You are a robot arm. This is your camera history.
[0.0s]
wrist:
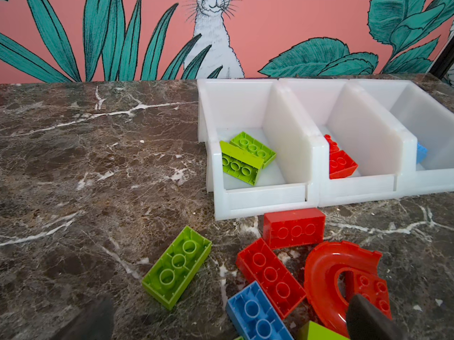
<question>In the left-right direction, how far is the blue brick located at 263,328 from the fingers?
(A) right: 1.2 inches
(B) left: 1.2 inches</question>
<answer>A</answer>
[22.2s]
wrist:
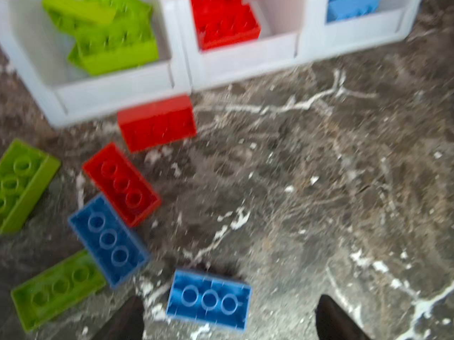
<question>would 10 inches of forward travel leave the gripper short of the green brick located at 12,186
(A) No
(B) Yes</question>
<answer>A</answer>
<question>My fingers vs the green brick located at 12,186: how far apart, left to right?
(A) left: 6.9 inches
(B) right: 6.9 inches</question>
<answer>A</answer>
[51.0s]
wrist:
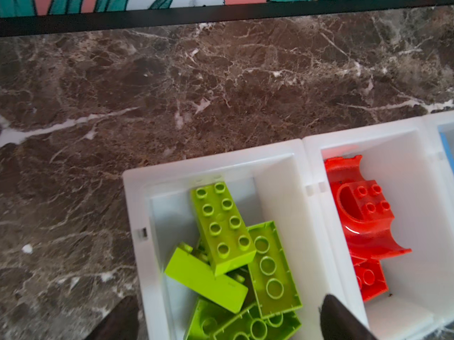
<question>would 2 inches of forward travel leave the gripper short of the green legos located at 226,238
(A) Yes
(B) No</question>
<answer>A</answer>
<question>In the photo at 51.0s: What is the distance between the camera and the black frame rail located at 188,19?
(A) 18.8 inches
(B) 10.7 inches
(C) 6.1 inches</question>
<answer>B</answer>
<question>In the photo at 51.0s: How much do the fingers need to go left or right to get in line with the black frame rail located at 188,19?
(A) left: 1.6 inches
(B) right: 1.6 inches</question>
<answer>A</answer>
